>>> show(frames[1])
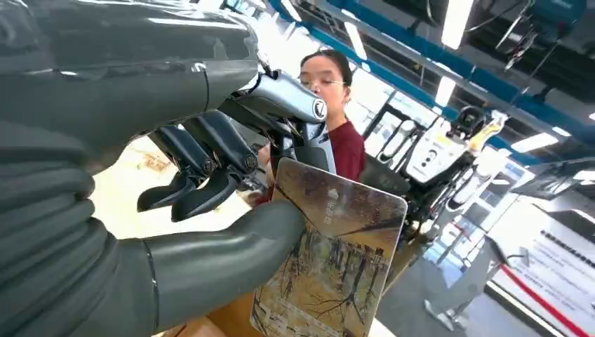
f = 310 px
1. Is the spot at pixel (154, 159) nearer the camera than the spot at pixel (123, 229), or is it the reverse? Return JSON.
{"estimate": "spot at pixel (123, 229)"}
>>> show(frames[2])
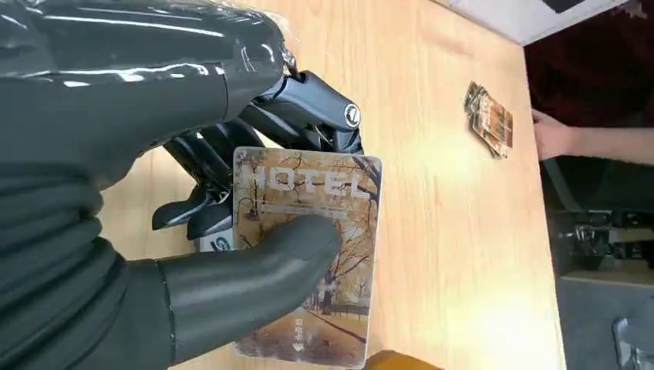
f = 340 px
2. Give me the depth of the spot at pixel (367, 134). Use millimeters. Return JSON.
{"estimate_mm": 340}
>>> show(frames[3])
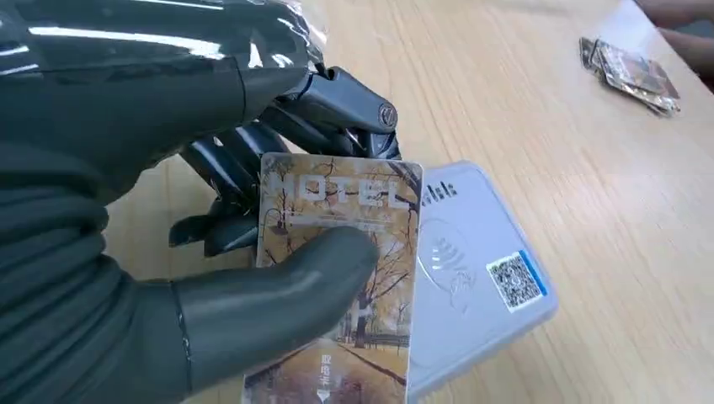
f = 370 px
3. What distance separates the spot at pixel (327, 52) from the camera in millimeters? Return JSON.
{"estimate_mm": 267}
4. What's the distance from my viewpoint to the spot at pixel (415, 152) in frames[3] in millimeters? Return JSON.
{"estimate_mm": 237}
